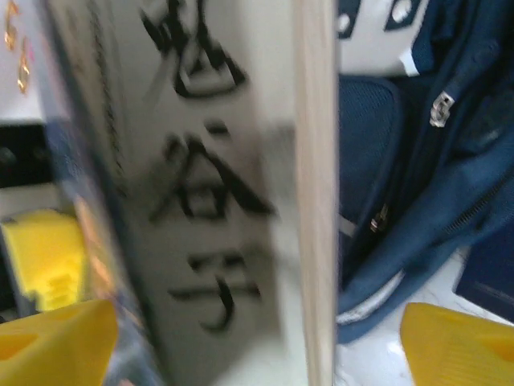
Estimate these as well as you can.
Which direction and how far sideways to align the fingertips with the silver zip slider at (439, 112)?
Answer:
Right by 102 mm
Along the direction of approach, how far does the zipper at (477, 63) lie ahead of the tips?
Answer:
110 mm
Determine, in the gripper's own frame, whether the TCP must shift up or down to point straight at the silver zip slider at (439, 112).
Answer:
Up
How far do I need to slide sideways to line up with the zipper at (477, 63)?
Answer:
Right by 114 mm
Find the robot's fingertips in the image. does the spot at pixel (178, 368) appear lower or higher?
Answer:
Lower
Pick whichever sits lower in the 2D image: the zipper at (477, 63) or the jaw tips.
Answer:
The jaw tips
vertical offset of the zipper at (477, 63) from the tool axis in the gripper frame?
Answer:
Up by 66 mm
